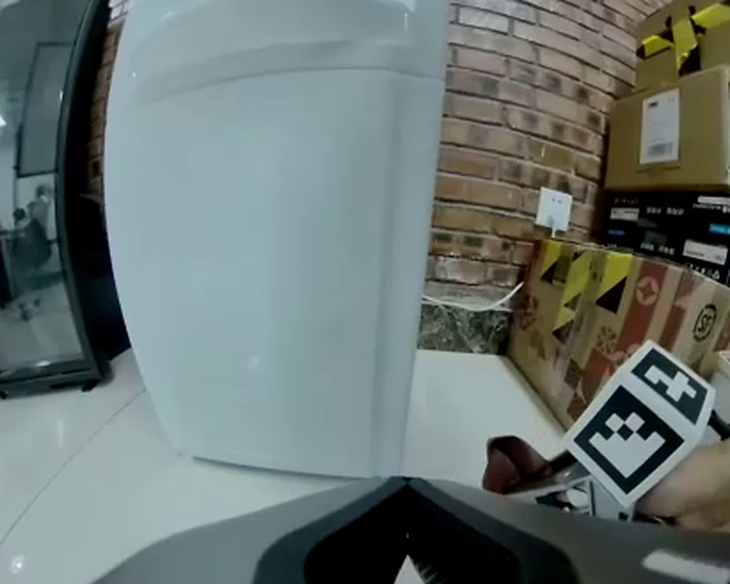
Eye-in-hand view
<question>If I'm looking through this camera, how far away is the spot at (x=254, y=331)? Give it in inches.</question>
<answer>Estimated at 8.8 inches.</answer>
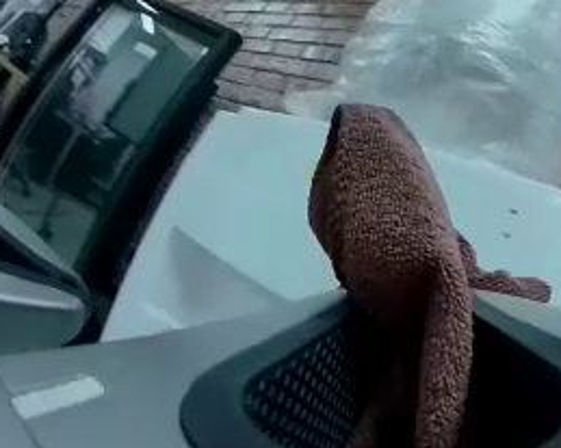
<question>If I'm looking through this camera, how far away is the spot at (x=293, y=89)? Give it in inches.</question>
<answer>Estimated at 32.6 inches.</answer>
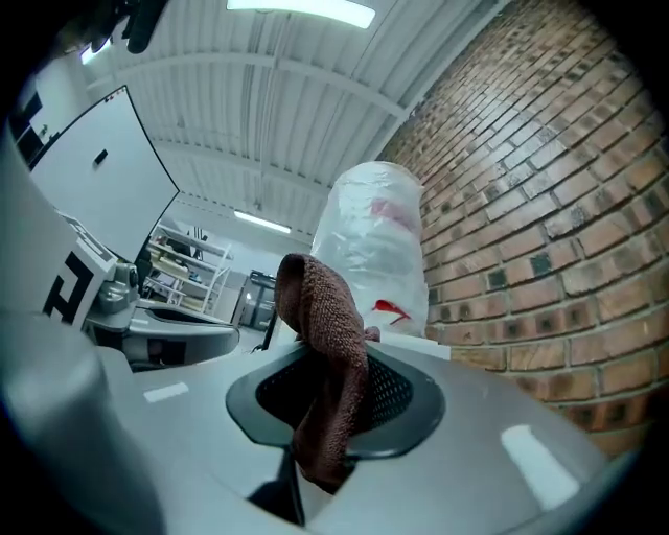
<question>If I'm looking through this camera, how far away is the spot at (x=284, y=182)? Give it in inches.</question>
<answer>Estimated at 89.6 inches.</answer>
